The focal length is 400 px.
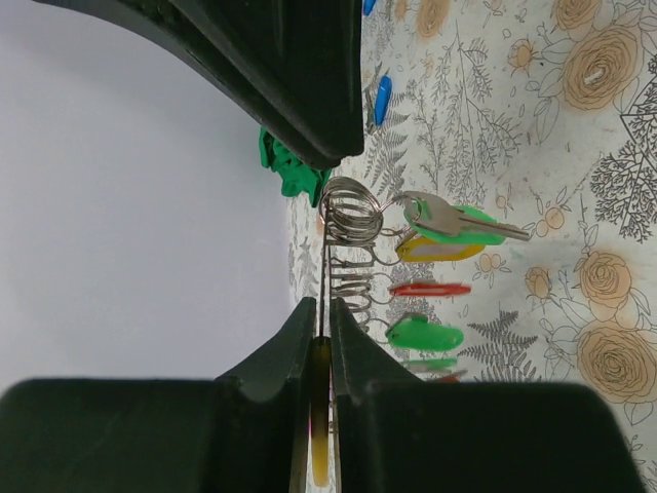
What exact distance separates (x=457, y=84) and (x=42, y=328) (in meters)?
0.663

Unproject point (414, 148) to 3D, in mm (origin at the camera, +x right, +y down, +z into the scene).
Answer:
(73, -91, 352)

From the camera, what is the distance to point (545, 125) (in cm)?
22.7

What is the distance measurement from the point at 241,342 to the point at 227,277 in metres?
0.119

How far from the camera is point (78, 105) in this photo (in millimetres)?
652

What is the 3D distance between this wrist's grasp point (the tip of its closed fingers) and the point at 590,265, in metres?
0.149

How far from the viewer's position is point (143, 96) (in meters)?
0.693

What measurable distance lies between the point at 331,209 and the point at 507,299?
170mm

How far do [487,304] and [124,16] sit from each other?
253mm

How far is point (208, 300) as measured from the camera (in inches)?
27.66

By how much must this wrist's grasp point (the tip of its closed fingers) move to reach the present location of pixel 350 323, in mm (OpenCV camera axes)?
(9, 1, -37)

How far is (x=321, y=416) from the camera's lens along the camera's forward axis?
110 mm

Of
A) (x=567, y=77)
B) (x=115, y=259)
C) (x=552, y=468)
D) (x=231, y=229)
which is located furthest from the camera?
(x=231, y=229)

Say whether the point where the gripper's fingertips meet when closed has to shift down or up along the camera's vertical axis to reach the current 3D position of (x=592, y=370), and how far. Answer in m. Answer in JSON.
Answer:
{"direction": "down", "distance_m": 0.043}

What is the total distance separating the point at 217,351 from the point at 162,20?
2.112 feet

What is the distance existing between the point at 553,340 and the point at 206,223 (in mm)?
608

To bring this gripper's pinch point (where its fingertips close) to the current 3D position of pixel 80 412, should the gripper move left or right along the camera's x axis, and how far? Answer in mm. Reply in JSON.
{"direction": "left", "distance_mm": 17}

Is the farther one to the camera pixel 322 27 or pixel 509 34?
pixel 509 34

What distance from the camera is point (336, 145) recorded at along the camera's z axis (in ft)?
0.402

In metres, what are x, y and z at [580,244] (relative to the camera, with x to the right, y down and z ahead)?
(0.132, -0.003, 0.209)

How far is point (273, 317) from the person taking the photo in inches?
29.27

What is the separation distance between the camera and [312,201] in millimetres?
580

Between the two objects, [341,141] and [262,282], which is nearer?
[341,141]

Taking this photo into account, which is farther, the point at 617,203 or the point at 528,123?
the point at 528,123

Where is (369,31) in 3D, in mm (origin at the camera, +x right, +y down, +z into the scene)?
(41, -238, 429)

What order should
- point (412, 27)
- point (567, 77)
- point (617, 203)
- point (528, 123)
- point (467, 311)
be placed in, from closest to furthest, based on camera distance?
1. point (617, 203)
2. point (567, 77)
3. point (528, 123)
4. point (467, 311)
5. point (412, 27)

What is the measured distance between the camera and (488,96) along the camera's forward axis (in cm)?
26.9
